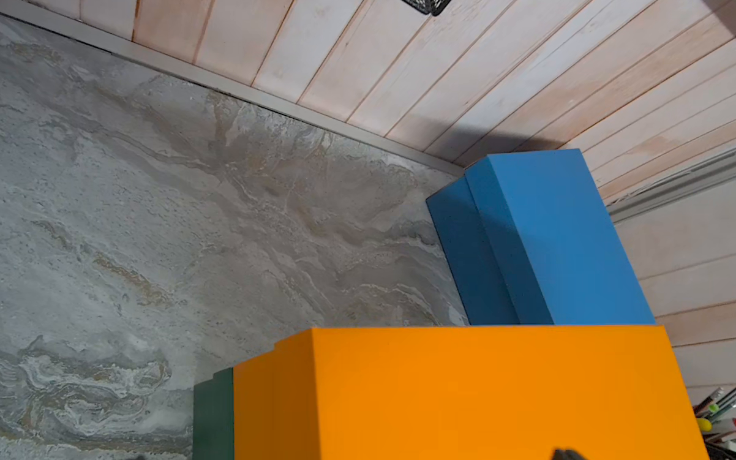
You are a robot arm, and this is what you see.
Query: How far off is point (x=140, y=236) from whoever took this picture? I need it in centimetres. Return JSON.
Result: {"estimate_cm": 36.7}
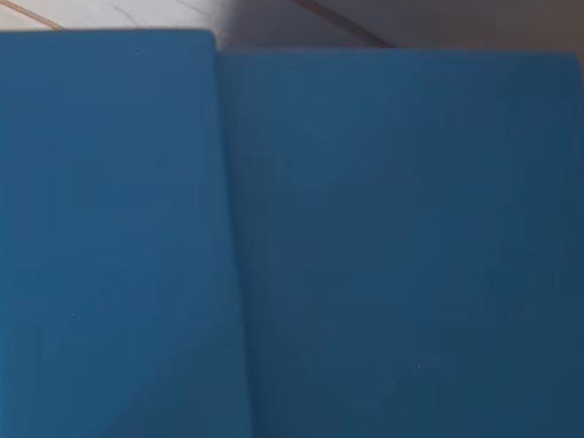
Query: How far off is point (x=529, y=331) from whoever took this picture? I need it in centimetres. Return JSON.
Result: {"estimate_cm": 11.3}
